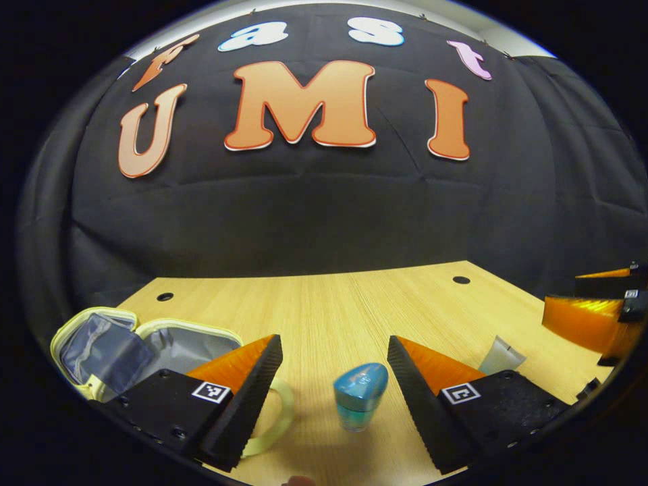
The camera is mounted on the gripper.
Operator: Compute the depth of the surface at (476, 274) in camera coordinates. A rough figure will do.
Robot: approx. 55 centimeters
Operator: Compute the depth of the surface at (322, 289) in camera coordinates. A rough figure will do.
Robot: approx. 55 centimeters
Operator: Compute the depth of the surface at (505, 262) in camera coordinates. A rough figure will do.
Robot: approx. 68 centimeters
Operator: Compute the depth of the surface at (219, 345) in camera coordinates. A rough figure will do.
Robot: approx. 28 centimeters
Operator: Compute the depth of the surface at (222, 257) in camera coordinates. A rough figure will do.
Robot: approx. 59 centimeters
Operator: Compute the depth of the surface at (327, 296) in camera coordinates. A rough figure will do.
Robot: approx. 52 centimeters
